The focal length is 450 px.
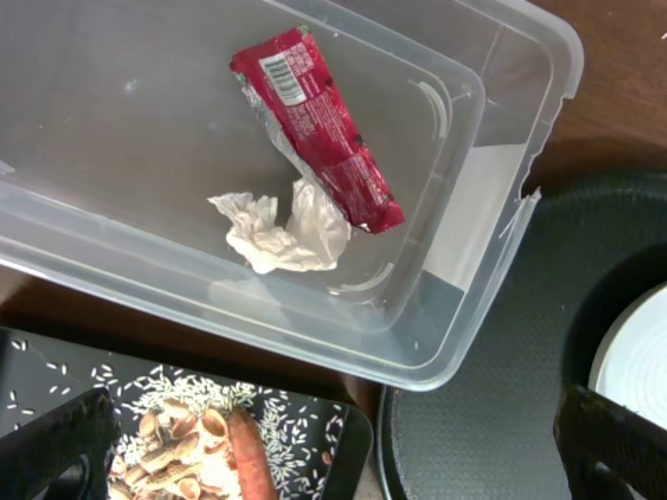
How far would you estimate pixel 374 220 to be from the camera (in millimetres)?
262

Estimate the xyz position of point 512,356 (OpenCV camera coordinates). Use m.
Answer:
(0.134, 0.080, 0.336)

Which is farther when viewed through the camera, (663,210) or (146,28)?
(663,210)

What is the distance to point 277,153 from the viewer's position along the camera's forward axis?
11.65 inches

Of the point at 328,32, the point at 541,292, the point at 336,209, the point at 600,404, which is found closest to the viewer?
the point at 600,404

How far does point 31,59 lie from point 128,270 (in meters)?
0.143

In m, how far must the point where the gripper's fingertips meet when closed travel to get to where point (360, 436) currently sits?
0.254

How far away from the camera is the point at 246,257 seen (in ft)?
0.924

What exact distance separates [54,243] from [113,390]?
0.112 m

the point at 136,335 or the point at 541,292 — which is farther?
the point at 541,292

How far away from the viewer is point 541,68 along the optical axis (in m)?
0.216

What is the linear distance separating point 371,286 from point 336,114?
0.117 meters

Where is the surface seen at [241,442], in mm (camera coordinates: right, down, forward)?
(-62, 130, 304)

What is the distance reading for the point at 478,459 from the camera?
345mm

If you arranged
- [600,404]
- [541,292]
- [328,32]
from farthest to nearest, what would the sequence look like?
[541,292]
[328,32]
[600,404]

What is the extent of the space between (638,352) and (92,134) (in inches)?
16.55

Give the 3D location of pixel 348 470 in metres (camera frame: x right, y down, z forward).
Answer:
(0.011, 0.161, 0.329)

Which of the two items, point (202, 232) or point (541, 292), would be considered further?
point (541, 292)

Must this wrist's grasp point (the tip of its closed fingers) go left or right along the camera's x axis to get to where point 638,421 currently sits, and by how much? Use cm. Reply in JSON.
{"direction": "right", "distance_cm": 5.0}

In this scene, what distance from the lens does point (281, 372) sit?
319mm

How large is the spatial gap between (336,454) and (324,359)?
0.142 metres

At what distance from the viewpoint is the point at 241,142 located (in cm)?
29.2

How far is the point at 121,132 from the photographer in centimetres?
28.4

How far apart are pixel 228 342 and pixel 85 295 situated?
0.098 metres

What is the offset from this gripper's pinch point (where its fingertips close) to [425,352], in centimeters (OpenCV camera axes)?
(4.8, 1.9, 13.8)

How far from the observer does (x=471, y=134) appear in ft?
0.982

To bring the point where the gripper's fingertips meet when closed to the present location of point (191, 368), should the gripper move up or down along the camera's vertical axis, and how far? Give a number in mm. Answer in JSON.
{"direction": "down", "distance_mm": 45}
